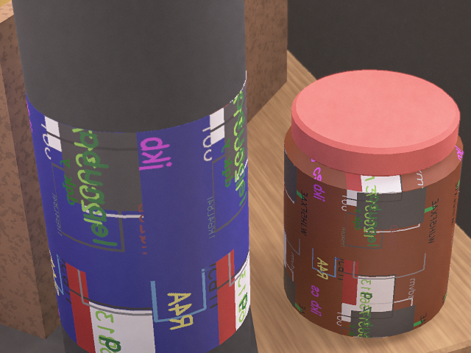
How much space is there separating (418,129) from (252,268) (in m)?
0.14

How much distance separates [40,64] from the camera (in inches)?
14.63

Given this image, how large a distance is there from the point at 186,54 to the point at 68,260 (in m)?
0.11

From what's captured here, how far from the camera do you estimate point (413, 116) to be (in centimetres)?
46.7

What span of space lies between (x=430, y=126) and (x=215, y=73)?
127 millimetres

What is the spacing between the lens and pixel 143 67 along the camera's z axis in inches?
14.15

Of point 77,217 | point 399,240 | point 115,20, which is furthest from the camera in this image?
point 399,240

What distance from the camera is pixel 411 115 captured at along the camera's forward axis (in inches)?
18.45

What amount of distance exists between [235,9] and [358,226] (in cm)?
13.4

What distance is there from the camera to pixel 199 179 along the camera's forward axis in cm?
39.4

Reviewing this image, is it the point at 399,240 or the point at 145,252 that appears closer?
the point at 145,252

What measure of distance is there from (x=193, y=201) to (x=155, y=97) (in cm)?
5.1

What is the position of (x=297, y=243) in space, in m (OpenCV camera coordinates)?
(0.030, 0.032, 0.493)

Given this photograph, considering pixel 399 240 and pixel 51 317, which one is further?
pixel 51 317

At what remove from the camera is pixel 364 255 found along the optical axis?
47.1 centimetres

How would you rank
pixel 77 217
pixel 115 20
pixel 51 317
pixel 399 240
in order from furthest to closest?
1. pixel 51 317
2. pixel 399 240
3. pixel 77 217
4. pixel 115 20

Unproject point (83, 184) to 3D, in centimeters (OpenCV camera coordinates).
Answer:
(-5.8, 0.3, 39.0)

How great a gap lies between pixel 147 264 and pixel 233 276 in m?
0.04

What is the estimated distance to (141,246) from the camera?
1.317 feet

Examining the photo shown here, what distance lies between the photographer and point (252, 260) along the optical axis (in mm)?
561

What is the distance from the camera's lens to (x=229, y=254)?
0.43 meters

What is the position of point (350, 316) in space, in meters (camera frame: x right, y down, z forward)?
(0.055, 0.068, 0.493)
